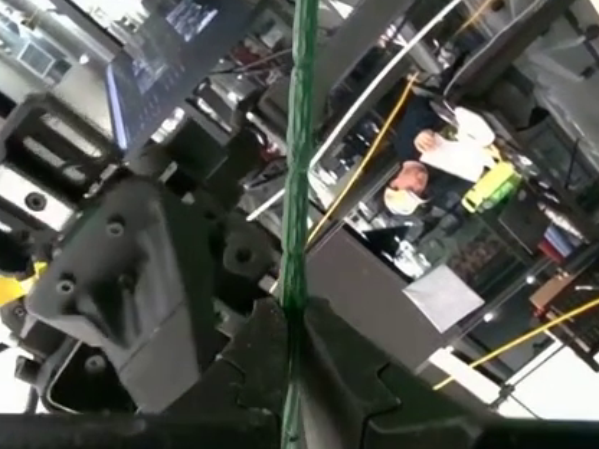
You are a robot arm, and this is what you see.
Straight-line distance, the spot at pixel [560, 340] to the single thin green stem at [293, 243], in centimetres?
Around 242 centimetres, point to point.
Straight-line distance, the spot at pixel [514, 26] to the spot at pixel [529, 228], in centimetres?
Around 89 centimetres, point to point.
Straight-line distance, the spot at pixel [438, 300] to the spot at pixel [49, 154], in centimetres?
Around 339 centimetres, point to point.
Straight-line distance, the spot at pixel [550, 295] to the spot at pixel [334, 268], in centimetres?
Around 150 centimetres, point to point.
